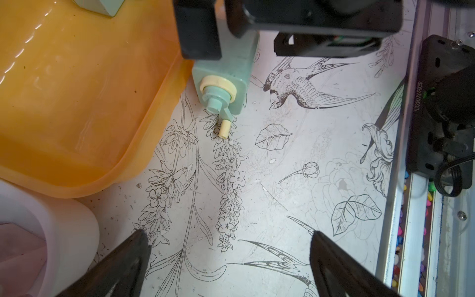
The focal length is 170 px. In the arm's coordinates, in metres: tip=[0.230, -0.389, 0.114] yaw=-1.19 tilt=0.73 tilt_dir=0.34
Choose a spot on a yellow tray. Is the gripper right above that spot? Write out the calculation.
Yellow tray: pixel (94, 73)
Where the gripper would land: (226, 215)
Gap right in the picture ≈ -0.170 m
Gap up in the picture ≈ 0.163 m
Picture right, in the arm's axes = (cos(yaw), sin(yaw)) = (cos(-1.19), sin(-1.19)) = (0.372, -0.928)
Picture up, in the arm's axes = (-sin(yaw), cos(yaw)) = (0.928, 0.372)
Move = gap right × picture right + gap up × picture up = -0.170 × (0.372, -0.928) + 0.163 × (0.928, 0.372) = (0.088, 0.218) m
Goal = tip + move = (0.230, -0.389) + (0.088, 0.218) = (0.318, -0.171) m
Length of the move = √(0.088² + 0.218²) = 0.235 m
Lined up (within 0.02 m)? 0.235 ≥ 0.02, so no
